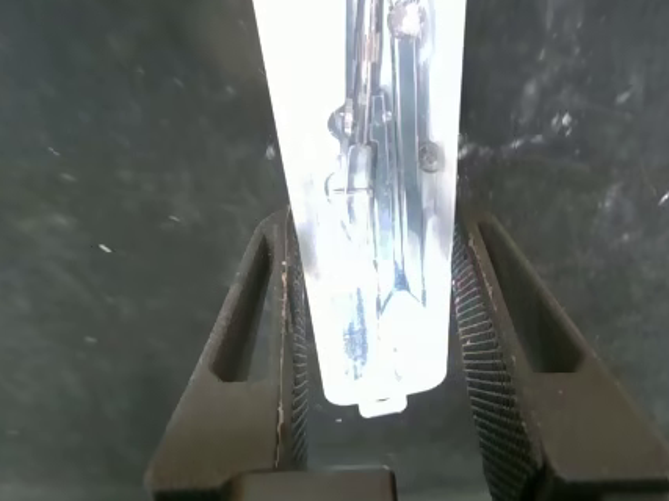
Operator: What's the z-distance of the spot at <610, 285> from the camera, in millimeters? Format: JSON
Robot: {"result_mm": 250}
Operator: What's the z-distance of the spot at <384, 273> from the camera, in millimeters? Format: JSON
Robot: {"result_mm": 119}
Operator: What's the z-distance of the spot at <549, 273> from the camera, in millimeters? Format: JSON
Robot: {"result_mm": 241}
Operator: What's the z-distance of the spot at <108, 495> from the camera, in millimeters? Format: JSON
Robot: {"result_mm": 267}
